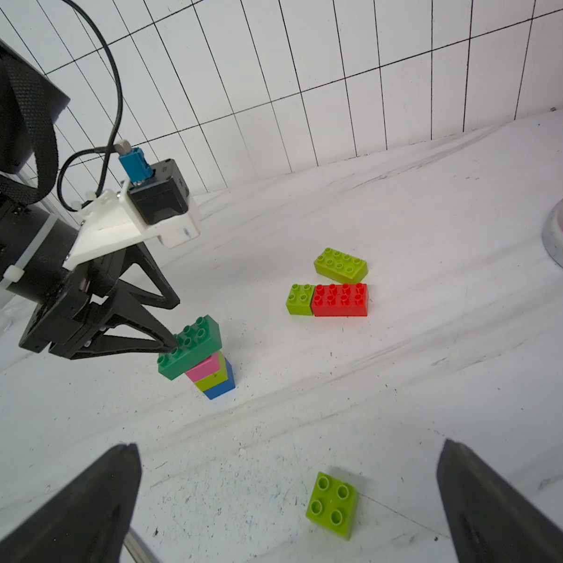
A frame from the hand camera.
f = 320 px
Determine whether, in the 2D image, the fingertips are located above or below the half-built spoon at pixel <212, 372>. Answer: below
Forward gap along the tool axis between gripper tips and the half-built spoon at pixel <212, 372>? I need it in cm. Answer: 19 centimetres
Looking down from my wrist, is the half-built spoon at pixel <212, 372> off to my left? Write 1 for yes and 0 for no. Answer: 1
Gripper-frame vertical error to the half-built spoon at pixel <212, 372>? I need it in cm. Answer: down by 14 centimetres
